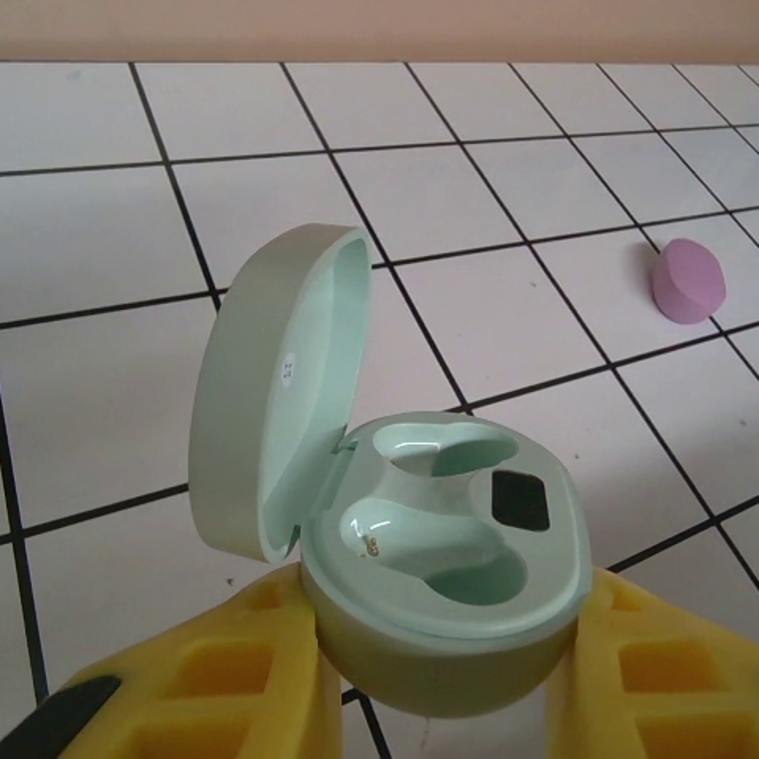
> Which is farther from the spot the photo was taken from, the closed pale purple case near column 690, row 282 or the mint green charging case near column 448, row 544?
The closed pale purple case
> Please work out how wide the closed pale purple case near column 690, row 282 is. Answer in meters.
Roughly 0.052 m
